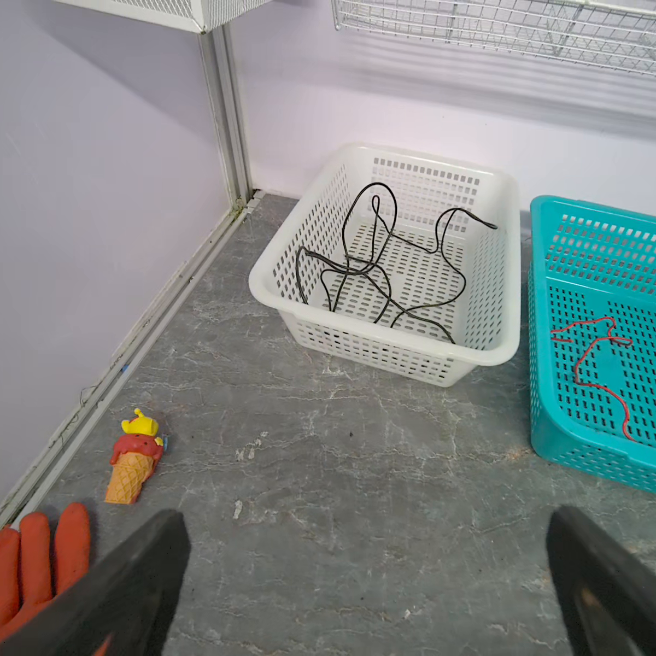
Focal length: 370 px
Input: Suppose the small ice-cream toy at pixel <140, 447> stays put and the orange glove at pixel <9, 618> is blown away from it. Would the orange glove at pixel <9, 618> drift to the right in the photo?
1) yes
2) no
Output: 2)
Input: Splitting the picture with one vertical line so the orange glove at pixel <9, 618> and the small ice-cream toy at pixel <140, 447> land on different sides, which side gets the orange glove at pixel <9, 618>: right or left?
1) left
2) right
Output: 1)
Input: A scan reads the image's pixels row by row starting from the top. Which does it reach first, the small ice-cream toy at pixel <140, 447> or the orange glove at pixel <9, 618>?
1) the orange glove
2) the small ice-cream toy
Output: 2)
